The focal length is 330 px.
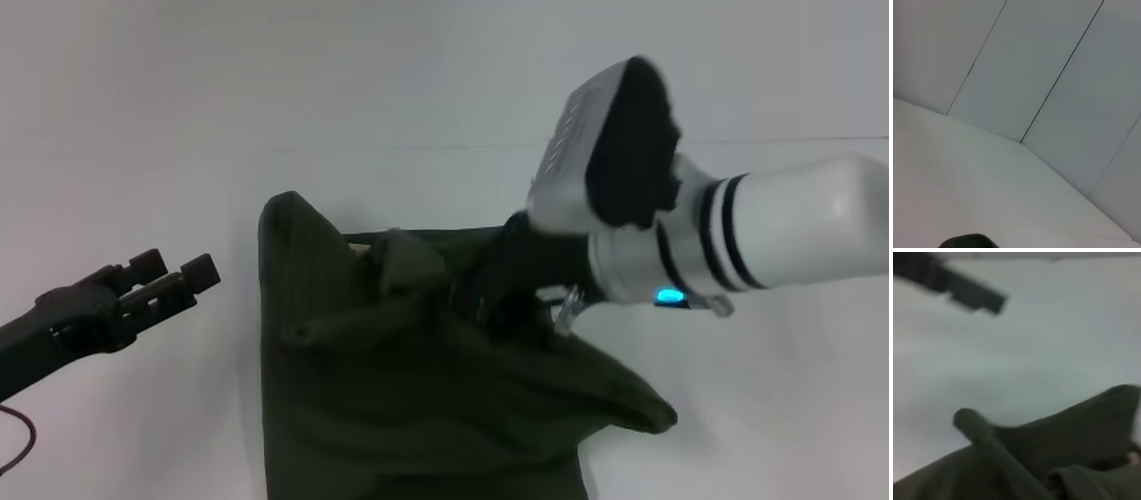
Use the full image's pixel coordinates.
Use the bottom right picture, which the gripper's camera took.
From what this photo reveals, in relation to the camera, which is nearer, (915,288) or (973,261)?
(915,288)

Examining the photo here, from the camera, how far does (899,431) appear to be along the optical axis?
33.0 centimetres

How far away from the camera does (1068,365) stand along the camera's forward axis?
449mm

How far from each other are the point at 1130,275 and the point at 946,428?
56.4 centimetres

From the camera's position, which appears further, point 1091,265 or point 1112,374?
point 1091,265

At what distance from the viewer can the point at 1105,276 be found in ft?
2.306

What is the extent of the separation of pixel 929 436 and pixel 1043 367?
0.178m

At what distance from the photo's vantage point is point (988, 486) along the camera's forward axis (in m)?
0.271

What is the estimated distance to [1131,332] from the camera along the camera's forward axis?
539mm

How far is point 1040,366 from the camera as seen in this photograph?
1.446 ft

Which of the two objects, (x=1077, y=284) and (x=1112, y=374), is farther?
(x=1077, y=284)

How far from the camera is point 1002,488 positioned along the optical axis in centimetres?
27.1

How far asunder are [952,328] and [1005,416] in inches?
7.27

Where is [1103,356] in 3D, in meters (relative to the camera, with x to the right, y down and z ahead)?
(0.125, -0.028, 0.476)

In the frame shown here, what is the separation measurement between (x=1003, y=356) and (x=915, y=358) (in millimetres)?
112

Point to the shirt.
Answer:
[1063, 466]

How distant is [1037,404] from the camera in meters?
0.383

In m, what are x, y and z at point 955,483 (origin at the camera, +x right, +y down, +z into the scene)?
(-0.049, 0.086, 0.266)
